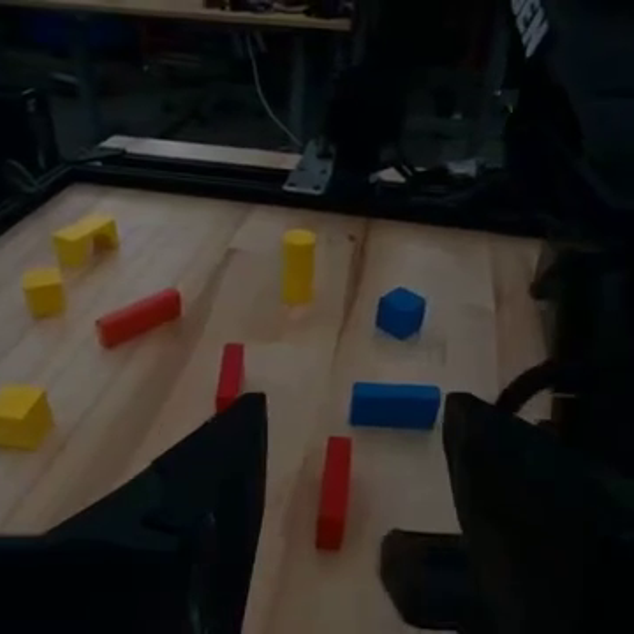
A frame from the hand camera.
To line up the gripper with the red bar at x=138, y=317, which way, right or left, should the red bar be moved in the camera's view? right
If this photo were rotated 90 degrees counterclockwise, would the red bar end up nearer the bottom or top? bottom
